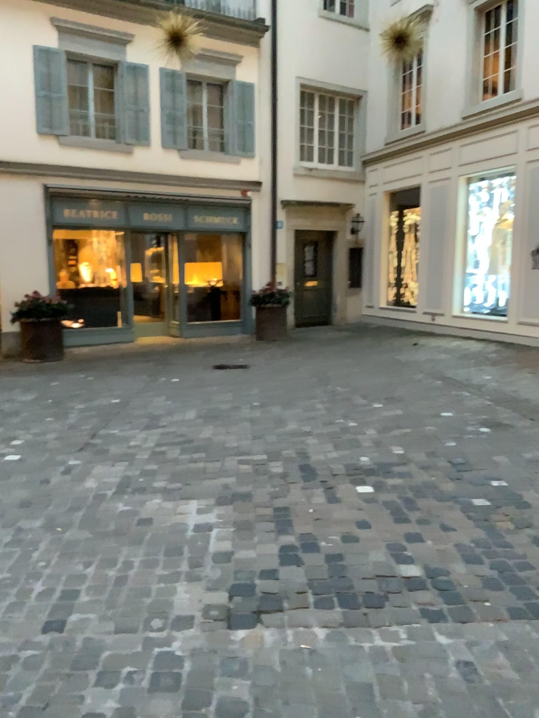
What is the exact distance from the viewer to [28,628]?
7.39 ft

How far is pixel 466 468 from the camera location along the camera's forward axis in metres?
3.84

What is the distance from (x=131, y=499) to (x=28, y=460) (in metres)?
1.13

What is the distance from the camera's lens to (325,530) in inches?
120

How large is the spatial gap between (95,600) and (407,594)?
1.27 metres

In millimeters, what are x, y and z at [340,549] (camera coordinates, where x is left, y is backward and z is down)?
(-338, -2840, 941)

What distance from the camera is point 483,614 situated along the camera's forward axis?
2.33 m

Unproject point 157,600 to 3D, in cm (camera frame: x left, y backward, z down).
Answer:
(45, -242, 101)

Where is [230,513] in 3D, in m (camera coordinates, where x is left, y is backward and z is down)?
(0.21, -3.24, 0.88)

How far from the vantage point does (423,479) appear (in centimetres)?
368

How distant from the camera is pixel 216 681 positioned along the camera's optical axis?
1.95 meters

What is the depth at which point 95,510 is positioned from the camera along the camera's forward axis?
3.27 meters

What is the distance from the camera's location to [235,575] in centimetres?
262

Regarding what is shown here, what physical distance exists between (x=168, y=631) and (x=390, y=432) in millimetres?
2790

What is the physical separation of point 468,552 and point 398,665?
920 mm

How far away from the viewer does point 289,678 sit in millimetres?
1971
